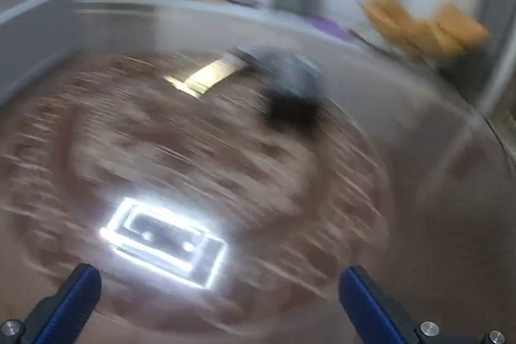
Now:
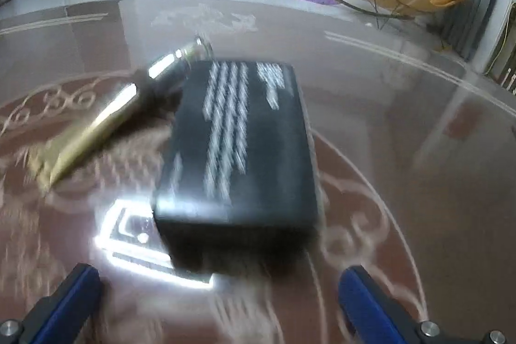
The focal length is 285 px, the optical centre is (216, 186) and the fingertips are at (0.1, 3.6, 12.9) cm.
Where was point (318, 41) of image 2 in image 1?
[337, 72]
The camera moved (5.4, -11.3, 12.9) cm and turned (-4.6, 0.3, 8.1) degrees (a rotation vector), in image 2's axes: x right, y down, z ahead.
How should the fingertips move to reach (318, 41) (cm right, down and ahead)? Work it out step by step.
In image 1: (337, 72)
Lens distortion: too large to triangulate
Depth ≈ 23.9 cm
Right of the camera ≈ 9.9 cm
Down from the camera ≈ -14.1 cm
Offset = (right, down, depth) − fingertips = (9.9, -14.1, 23.9) − (0.1, 3.6, 12.9) = (9.8, -17.7, 11.0) cm
Is that point where the fingertips would close? no
